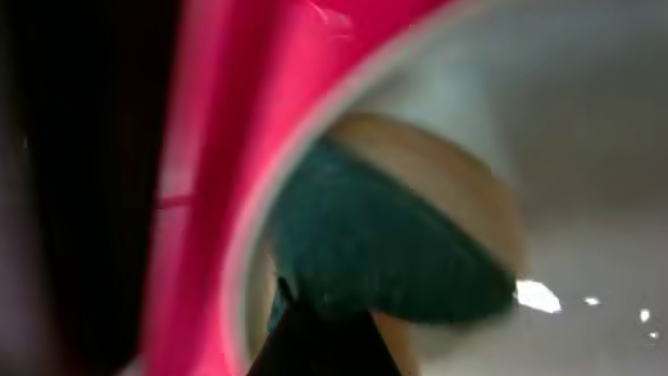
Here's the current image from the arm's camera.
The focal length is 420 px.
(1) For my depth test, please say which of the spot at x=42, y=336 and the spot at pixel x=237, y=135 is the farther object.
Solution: The spot at x=42, y=336.
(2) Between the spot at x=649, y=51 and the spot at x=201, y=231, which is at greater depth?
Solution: The spot at x=201, y=231.
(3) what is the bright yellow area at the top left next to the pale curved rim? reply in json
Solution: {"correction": "the area next to the pale curved rim is bright pink, not yellow", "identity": "unclear, it's too blurry"}
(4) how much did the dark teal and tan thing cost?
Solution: i can't tell what it cost from a photo.
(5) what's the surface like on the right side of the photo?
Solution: it's a smooth, shiny pale grey surface with a few bright light reflections on it.
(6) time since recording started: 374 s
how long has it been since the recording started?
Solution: it's been 374 s since the recording started.
